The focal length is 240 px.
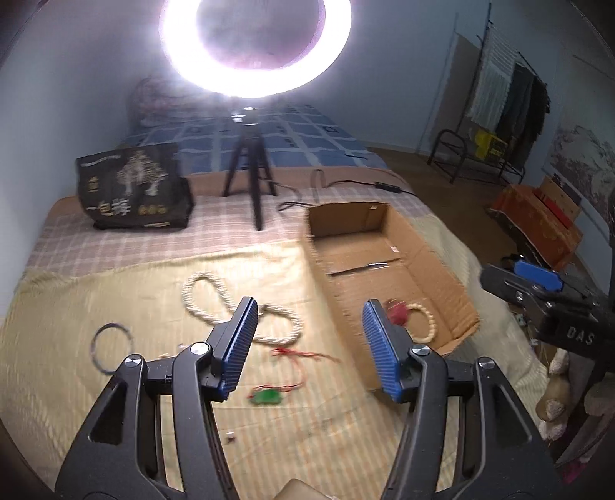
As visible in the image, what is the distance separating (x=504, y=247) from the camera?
109.8cm

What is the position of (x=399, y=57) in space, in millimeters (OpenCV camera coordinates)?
(714, -1443, 1320)

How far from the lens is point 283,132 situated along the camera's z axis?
2.827 ft

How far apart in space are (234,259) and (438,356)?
0.309 meters

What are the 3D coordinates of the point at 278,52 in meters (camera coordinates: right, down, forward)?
(-0.042, -0.272, 0.256)

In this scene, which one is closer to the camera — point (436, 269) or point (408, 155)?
point (436, 269)

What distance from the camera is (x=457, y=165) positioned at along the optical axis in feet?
4.945

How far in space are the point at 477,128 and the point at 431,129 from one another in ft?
1.586

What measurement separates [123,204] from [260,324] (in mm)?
310

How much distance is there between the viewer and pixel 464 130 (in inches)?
69.53

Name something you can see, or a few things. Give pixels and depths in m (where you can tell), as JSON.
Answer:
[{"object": "dark ring bangle", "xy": [112, 342]}, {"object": "green pendant", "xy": [269, 396], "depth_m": 0.209}, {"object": "thick white rope necklace", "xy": [231, 308]}, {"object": "black bag", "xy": [133, 192], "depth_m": 0.311}]

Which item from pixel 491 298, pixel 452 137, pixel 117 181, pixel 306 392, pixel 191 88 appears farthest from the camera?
pixel 452 137

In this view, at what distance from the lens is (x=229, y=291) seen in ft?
0.976

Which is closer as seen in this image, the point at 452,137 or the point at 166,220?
the point at 166,220

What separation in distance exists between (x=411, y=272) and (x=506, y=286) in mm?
251

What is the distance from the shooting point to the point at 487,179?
201.9 cm

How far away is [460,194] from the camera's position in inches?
59.19

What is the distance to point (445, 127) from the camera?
1.843m
